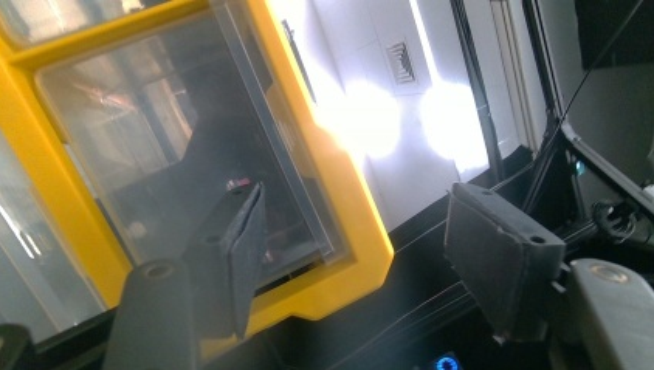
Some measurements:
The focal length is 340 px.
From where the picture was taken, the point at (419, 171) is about 2.787 metres away.
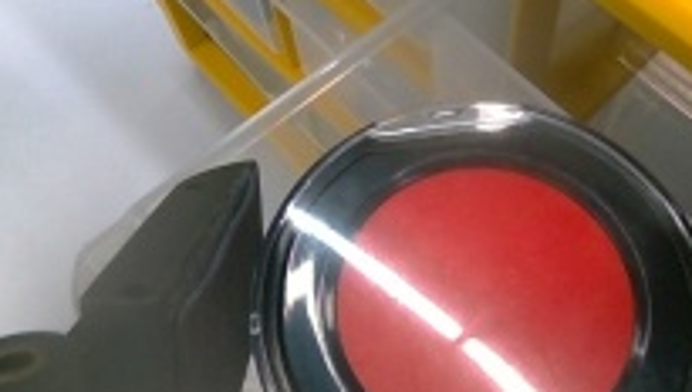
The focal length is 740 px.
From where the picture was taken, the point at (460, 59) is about 0.135 metres away.
